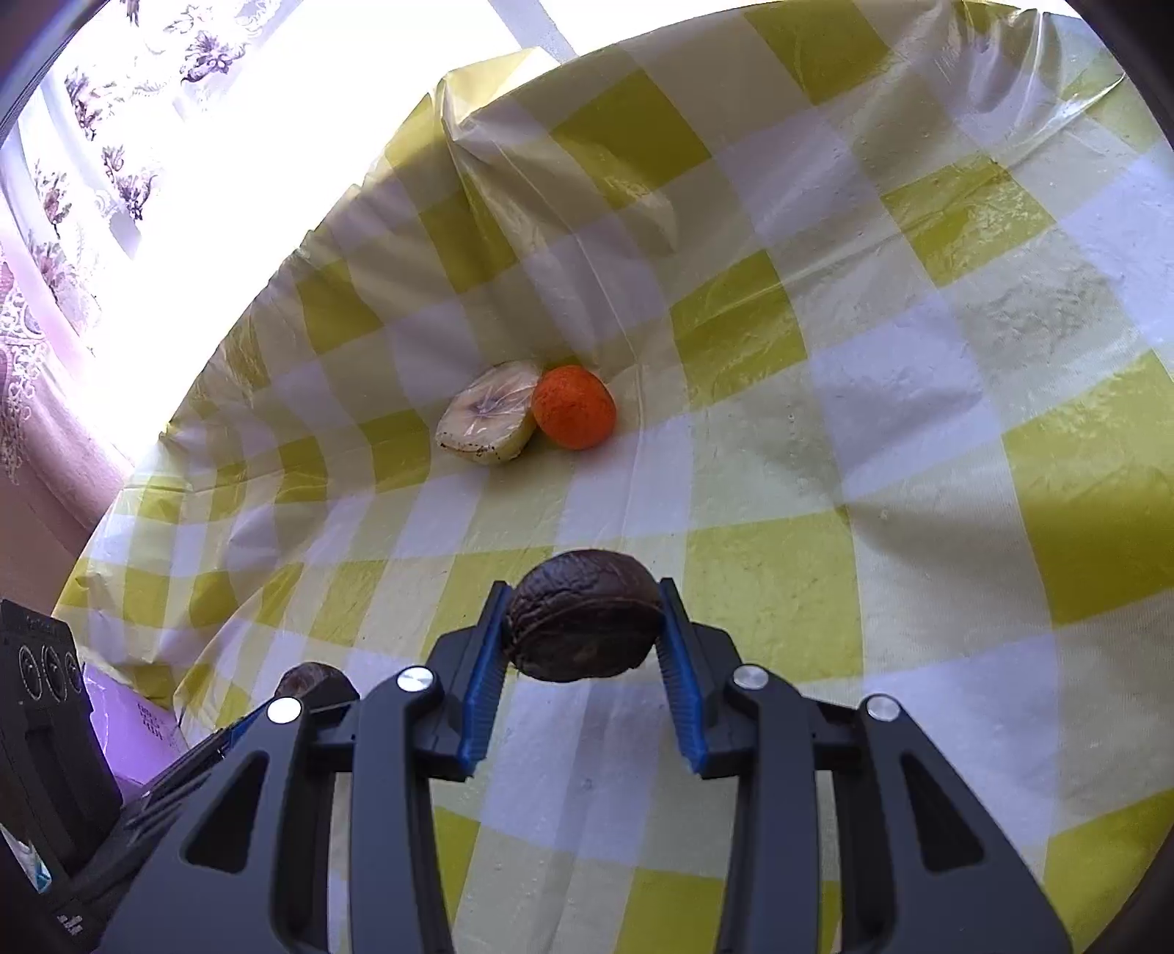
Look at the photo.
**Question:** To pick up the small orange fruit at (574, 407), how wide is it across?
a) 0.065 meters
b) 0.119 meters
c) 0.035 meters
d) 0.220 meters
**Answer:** c) 0.035 meters

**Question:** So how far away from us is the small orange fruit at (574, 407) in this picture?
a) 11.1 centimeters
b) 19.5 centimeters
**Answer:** b) 19.5 centimeters

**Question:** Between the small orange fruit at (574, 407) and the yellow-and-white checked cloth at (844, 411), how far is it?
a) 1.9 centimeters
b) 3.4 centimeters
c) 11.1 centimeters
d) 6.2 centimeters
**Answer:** c) 11.1 centimeters

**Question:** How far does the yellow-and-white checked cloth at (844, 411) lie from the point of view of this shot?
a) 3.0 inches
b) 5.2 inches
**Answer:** b) 5.2 inches

